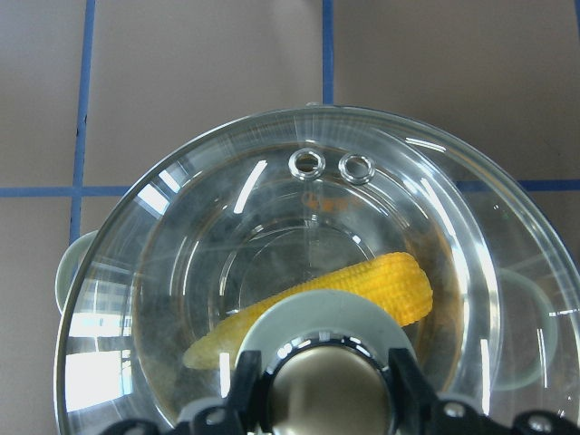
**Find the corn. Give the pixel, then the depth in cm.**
(381, 285), 24 centimeters

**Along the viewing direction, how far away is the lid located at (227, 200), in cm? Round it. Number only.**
24

